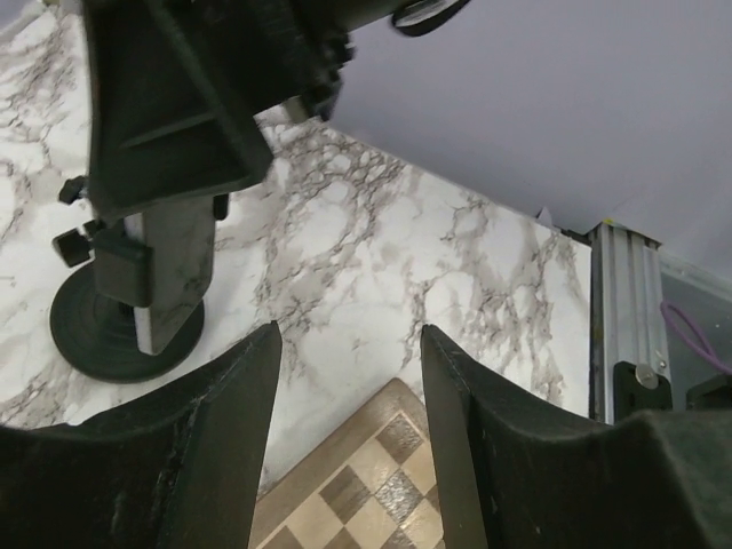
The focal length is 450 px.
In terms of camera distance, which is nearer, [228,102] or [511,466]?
[511,466]

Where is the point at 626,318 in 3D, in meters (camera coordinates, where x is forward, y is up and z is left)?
(0.545, -0.047, -0.315)

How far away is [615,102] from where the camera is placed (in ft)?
1.561

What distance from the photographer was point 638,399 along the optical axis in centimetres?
48.6

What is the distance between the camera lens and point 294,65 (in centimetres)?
13.9

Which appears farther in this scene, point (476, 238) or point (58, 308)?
point (476, 238)

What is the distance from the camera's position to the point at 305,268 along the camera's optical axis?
445mm

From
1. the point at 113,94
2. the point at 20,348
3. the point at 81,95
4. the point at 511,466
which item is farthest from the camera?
the point at 81,95

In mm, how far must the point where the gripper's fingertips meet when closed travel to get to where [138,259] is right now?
115

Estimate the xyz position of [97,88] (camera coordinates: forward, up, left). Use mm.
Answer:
(138, 59, 84)

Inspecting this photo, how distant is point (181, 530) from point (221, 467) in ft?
0.059

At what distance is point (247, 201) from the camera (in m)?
0.460

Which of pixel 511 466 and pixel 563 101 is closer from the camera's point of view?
pixel 511 466

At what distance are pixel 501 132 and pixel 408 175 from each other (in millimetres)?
123

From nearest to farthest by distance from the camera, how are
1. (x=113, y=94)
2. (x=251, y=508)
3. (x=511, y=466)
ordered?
(x=511, y=466) → (x=251, y=508) → (x=113, y=94)

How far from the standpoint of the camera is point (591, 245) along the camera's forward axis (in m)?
0.617

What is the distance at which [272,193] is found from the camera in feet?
1.555

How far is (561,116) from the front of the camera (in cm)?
50.4

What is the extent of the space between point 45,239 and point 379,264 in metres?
0.305

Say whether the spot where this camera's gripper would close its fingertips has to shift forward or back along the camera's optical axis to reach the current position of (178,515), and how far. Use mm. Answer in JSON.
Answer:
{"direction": "back", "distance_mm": 78}

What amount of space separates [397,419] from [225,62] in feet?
1.018

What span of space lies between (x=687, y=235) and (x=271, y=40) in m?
0.648

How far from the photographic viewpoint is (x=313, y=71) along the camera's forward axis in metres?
0.140

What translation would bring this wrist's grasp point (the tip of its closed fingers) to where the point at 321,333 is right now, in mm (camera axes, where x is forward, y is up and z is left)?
(270, -31, 38)

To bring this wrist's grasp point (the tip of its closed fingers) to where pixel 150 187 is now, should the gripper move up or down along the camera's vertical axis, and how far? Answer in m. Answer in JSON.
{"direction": "up", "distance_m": 0.053}

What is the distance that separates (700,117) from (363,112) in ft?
1.217

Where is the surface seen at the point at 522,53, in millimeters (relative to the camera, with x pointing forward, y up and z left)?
(458, 234, -158)
